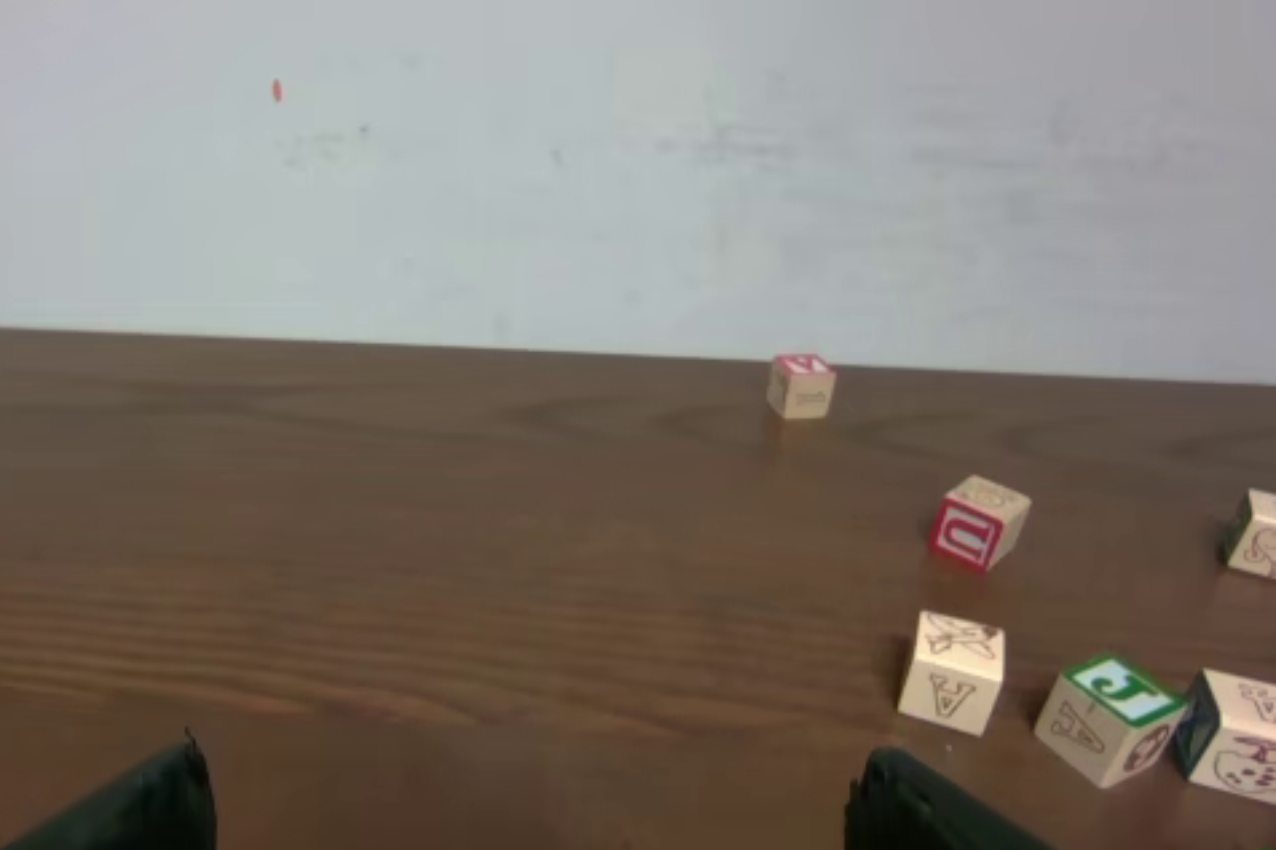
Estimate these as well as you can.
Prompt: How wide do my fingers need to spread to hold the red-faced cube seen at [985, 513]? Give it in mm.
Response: 36 mm

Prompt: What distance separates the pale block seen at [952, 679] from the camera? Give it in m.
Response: 0.310 m

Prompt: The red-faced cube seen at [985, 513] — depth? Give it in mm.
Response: 390 mm

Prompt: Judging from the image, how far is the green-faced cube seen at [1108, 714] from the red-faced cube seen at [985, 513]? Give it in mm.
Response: 118 mm

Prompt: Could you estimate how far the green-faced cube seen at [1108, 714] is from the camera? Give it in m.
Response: 0.291 m

